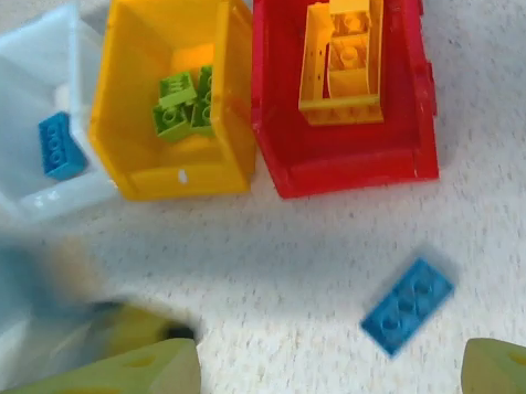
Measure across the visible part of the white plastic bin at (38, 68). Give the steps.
True size ≈ 18.7 cm
Edges: (29, 22), (48, 218)
Size in the image = √((48 - 29)² + (218 - 22)²) = 197 px
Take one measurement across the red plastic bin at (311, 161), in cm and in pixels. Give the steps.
True size ≈ 11.8 cm
Edges: (252, 75), (423, 52)
Size in the image = √((423 - 252)² + (75 - 52)²) = 173 px
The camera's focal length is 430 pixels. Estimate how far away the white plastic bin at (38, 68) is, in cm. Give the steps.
Distance from the camera = focal length · true size / size in the image = 430 · 18.7 / 197 = 40.8 cm
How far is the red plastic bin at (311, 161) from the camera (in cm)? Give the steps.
Distance from the camera = focal length · true size / size in the image = 430 · 11.8 / 173 = 29.3 cm
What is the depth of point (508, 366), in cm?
7.5
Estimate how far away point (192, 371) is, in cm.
9.0
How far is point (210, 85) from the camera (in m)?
0.389
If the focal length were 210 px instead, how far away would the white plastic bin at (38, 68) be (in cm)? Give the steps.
Distance from the camera = focal length · true size / size in the image = 210 · 18.7 / 197 = 19.9 cm
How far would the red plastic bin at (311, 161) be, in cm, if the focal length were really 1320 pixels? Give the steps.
Distance from the camera = focal length · true size / size in the image = 1320 · 11.8 / 173 = 90.0 cm
